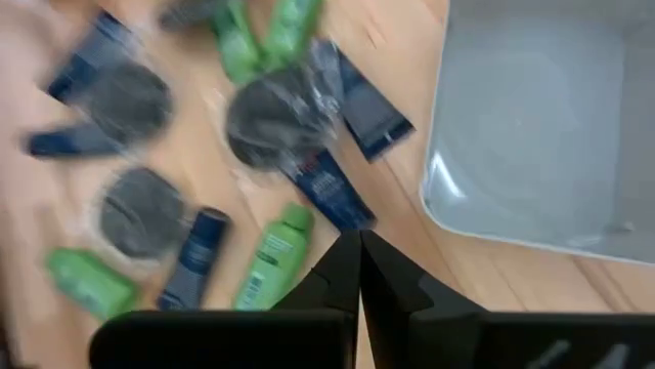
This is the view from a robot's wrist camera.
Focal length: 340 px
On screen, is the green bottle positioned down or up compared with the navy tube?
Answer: Down.
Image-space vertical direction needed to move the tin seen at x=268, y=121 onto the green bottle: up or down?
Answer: Down.
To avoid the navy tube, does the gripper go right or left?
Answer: Right.
